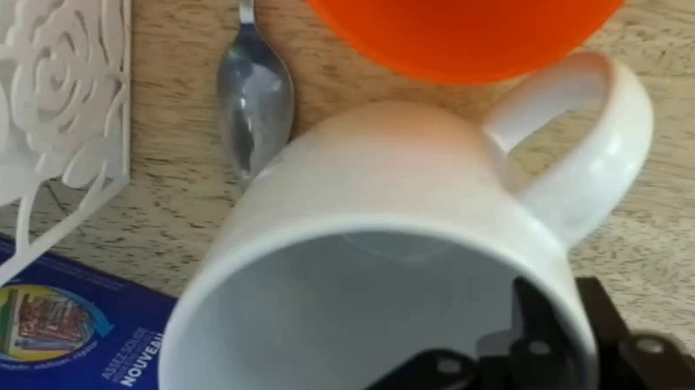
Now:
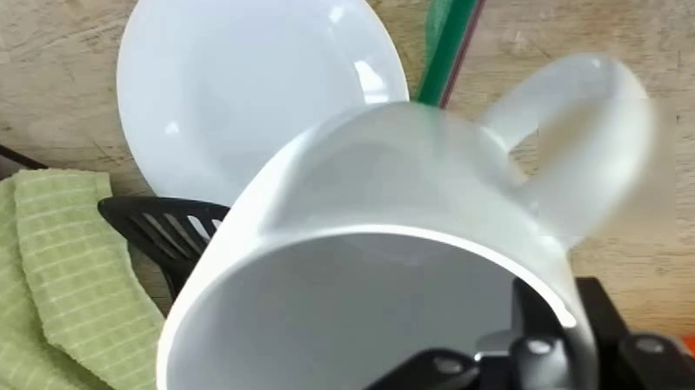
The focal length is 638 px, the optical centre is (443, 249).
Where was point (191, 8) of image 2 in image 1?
out of view
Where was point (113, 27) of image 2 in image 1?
out of view
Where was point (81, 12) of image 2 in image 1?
out of view
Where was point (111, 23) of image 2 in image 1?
out of view
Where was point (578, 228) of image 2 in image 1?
moved
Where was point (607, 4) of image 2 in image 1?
out of view
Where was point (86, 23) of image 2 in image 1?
out of view
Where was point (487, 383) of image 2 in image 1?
on the gripper
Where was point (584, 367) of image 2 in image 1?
on the gripper
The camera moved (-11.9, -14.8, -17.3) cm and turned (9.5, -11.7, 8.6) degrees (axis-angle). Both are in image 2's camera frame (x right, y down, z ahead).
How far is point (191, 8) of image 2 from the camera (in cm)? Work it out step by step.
Match in image 1: out of view, so can't triangulate
Depth ≈ 34.5 cm
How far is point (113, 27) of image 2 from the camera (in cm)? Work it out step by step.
Match in image 1: out of view, so can't triangulate
Depth ≈ 36.8 cm
